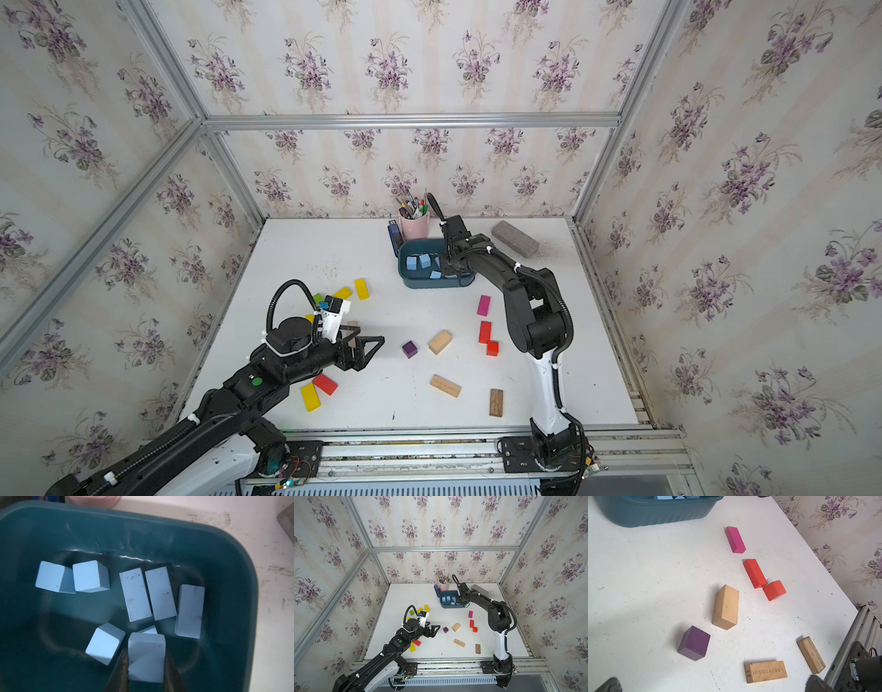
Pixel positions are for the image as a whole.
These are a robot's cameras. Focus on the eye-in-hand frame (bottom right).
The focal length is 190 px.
**Question:** With the gripper opened to 5.4 centimetres, will the dark purple cube at [693, 644] fit between the fingers? Return a boolean.
**Answer:** true

**Question:** Which is farther away in this picture, the red cube at [774, 590] or the pale plain-wood bar at [726, 606]?
**Answer:** the red cube

**Question:** Give the depth of the dark purple cube at [693, 644] relative to the camera. Answer in cm.
**Answer:** 23.7 centimetres

**Question:** Of the dark-grained wooden bar at [811, 655] and the magenta bar at [735, 539], which has the smaller depth?
**Answer:** the dark-grained wooden bar

